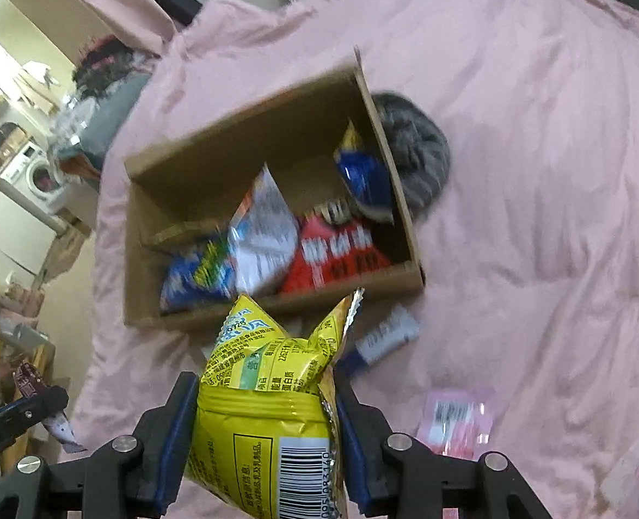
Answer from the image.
1. How far away from the viewer does the silver pouch at 268,238 sit (mm)?
287 mm.
2. i need the depth for the yellow snack bag at 270,417
Give it in mm.
84 mm.
3. Does the camera see the red bag at 336,259 at a greater distance than the pink sachet at 455,417?
Yes.
4. What distance is pixel 72,130 from the camera at (mm)?
731 mm.
5. Need depth of the blue-and-green bag at 197,276 from the camera. Give it in mm.
323 mm.
